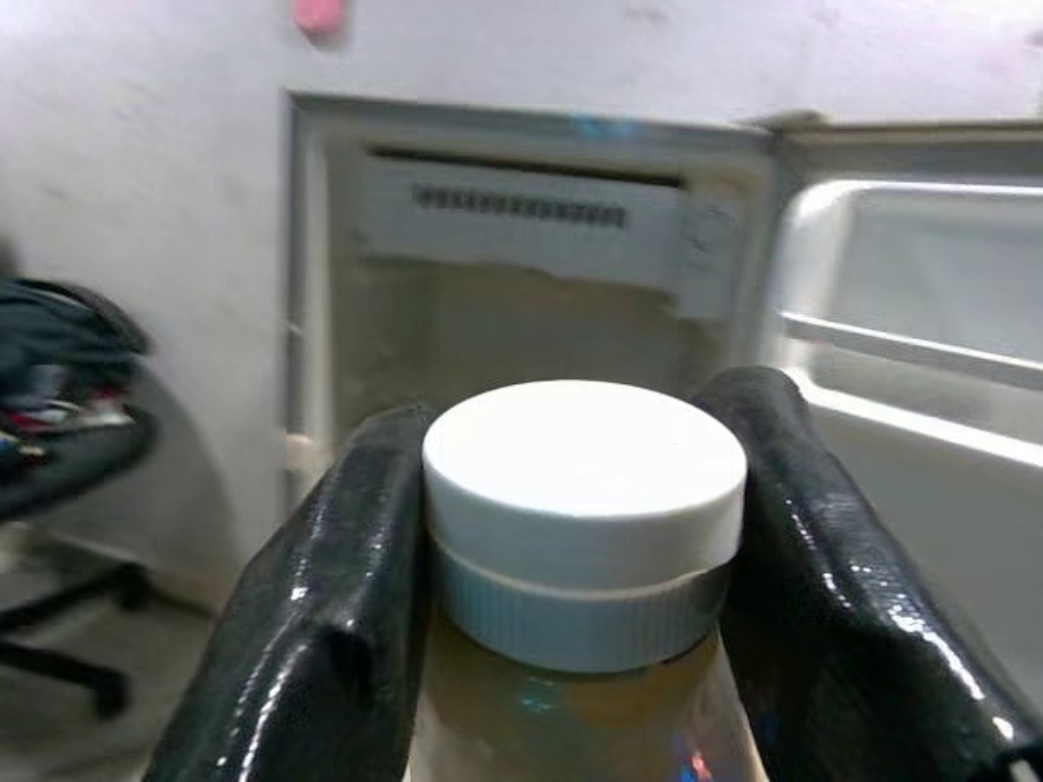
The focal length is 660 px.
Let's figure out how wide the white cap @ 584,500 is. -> about 0.032 m
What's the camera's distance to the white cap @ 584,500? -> about 0.061 m
